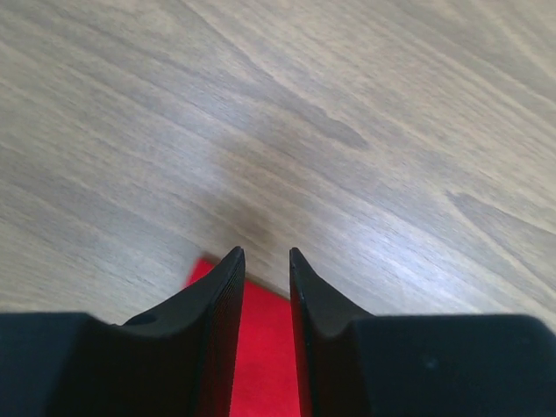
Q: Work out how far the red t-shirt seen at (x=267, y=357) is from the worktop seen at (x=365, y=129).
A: The straight-line distance between the red t-shirt seen at (x=267, y=357) and the worktop seen at (x=365, y=129) is 128 mm.
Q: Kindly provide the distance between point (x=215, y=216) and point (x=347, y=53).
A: The 3D distance between point (x=215, y=216) and point (x=347, y=53) comes to 102 mm.
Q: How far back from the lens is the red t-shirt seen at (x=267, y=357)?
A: Seen from the camera, the red t-shirt seen at (x=267, y=357) lies at a depth of 179 mm.
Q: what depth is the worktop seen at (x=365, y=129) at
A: The range from the camera to the worktop seen at (x=365, y=129) is 170 mm.
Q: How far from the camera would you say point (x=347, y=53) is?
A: Relative to the camera, point (x=347, y=53) sits at a depth of 164 mm.
